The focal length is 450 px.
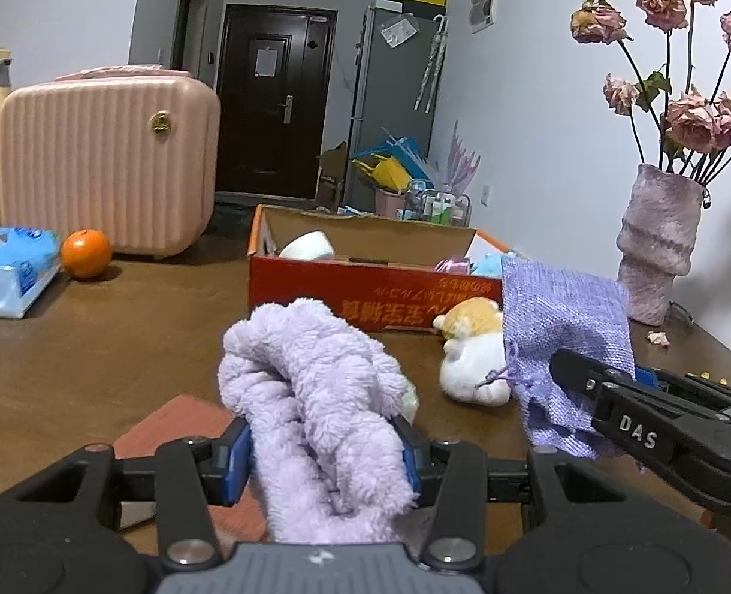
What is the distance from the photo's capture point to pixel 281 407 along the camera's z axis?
0.426 feet

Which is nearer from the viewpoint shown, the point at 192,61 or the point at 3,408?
the point at 3,408

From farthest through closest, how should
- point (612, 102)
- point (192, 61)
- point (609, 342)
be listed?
point (192, 61)
point (612, 102)
point (609, 342)

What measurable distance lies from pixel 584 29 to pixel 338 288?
0.40 meters

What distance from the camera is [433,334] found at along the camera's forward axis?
46.4cm

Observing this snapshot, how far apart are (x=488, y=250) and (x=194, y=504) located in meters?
0.60

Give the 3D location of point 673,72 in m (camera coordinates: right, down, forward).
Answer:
(0.706, -0.503, 0.736)

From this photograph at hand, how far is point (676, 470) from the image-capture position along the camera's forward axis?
4.72 inches

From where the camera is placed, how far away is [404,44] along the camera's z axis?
2.73 meters

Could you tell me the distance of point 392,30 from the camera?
2681 millimetres

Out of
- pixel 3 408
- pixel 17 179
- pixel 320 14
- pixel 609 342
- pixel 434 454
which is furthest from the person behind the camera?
pixel 320 14

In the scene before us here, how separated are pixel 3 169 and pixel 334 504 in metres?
0.62

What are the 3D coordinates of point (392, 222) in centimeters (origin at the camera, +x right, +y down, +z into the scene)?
(4.0, -10.8, 63.9)

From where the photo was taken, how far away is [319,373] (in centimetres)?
12.3

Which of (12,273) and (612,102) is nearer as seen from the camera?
(12,273)

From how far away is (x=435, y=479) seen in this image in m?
0.10

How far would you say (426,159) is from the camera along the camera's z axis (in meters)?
3.04

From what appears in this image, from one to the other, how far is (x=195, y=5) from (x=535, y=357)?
14.410 feet

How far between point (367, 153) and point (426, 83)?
26.66 inches

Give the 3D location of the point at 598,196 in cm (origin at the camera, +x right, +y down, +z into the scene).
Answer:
(65.9, -28.2, 111.8)

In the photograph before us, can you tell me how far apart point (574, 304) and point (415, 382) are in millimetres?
172

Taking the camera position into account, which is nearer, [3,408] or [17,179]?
[3,408]

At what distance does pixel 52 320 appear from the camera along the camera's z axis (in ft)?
1.16
